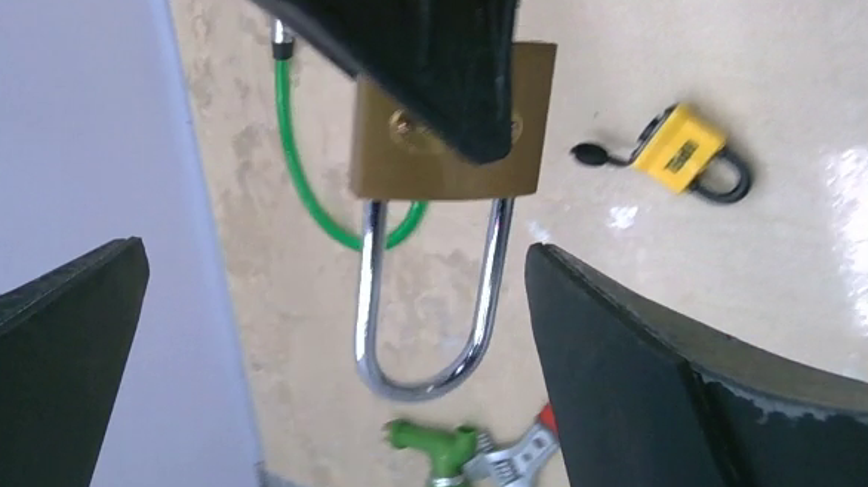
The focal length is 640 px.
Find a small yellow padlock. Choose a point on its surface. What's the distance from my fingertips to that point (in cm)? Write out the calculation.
Where the fingertips would meet: pixel (332, 255), depth ≈ 14.8 cm
Small yellow padlock: pixel (682, 144), depth ≈ 38.2 cm
Forward = object depth - fingertip depth = 38.2 - 14.8 = 23.4 cm
Right of the fingertips ≈ 19.8 cm
Down from the fingertips ≈ -2.8 cm
Distance = sqrt(forward^2 + right^2 + down^2) = sqrt(23.4^2 + 19.8^2 + (-2.8)^2) = 30.8 cm
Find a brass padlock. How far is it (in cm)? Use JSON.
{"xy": [406, 168], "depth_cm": 17.0}
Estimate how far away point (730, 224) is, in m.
0.397
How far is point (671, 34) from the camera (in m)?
0.401
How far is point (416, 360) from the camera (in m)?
0.605
